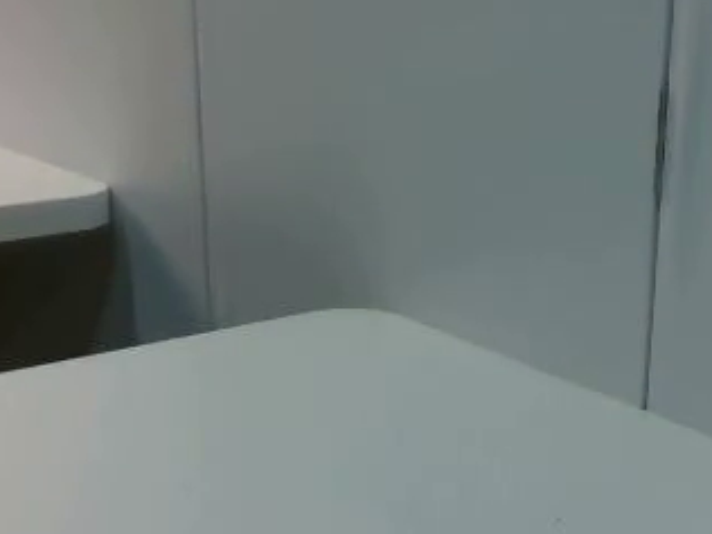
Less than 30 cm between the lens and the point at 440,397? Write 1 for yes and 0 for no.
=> 0
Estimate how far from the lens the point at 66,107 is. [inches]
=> About 40.5 in from the camera.
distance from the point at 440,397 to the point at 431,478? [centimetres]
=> approx 9.1 cm
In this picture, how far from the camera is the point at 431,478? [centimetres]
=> Approximately 52.2 cm.
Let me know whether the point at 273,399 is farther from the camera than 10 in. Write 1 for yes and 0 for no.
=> 1
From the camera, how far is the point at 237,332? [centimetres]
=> About 70.3 cm from the camera.
